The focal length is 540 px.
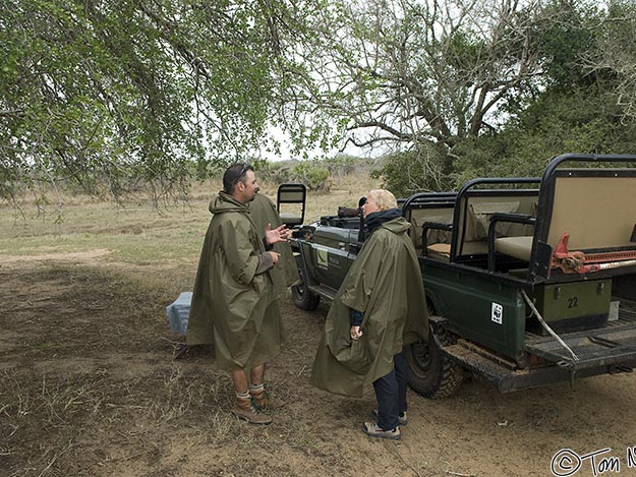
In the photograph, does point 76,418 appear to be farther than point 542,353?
Yes

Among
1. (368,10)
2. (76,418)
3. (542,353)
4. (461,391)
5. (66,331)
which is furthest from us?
(368,10)

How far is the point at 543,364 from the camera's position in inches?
141

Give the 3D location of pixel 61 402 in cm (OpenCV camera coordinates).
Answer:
(-195, 124, 411)

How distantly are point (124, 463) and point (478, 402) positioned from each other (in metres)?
2.72

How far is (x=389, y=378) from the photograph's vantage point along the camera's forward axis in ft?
11.9

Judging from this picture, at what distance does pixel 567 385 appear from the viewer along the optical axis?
4705 mm

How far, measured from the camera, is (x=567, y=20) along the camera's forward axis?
547 inches

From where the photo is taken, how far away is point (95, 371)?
4.86 m

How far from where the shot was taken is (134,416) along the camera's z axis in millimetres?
3959

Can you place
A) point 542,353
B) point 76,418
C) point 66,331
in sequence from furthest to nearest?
point 66,331
point 76,418
point 542,353

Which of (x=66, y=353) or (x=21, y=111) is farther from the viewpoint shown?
(x=66, y=353)

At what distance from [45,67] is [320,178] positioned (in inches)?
966

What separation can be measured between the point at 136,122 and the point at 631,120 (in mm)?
11457

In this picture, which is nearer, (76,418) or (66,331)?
(76,418)

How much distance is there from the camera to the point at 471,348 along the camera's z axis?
3.97m

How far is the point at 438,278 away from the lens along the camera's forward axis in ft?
14.0

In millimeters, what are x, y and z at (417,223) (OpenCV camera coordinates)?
(913, -140, 4964)

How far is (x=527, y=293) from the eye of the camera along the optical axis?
380 cm

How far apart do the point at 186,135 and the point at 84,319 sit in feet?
8.53

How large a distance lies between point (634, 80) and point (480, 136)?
4.27 metres

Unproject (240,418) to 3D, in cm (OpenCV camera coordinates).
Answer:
(-56, 131, 393)

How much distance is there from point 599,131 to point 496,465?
35.1ft
